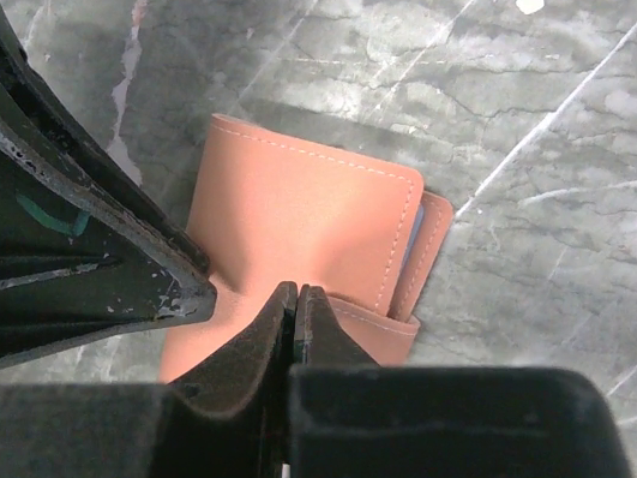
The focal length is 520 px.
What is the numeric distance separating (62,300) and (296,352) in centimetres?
7.5

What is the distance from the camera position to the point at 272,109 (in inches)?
6.73

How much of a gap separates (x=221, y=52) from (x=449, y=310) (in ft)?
0.375

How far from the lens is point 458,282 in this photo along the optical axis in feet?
0.566

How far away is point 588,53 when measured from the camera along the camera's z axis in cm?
14.6

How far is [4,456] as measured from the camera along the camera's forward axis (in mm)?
31

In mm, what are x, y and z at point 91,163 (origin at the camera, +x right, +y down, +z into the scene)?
(-62, -21, 142)

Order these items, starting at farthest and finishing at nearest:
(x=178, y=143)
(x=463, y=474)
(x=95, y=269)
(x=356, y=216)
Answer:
1. (x=178, y=143)
2. (x=356, y=216)
3. (x=95, y=269)
4. (x=463, y=474)

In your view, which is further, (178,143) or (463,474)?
(178,143)

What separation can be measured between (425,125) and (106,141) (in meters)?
0.113

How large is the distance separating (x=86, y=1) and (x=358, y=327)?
142 millimetres

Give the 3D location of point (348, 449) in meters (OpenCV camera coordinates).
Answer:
(0.002, 0.013, 0.031)

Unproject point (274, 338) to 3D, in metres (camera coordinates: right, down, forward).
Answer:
(-0.009, 0.019, 0.102)

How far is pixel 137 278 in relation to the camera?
14.2 centimetres

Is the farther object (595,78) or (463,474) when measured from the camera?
(595,78)

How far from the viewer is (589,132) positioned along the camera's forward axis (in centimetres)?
15.2

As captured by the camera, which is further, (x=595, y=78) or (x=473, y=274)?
(x=473, y=274)

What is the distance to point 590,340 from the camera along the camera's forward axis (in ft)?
0.550

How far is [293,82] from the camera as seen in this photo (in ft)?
0.548

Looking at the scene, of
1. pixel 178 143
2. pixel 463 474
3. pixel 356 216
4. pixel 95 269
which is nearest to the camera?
pixel 463 474

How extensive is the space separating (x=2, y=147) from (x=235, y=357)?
0.061 meters

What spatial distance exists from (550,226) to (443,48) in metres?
0.064

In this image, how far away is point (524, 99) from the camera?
15.3cm
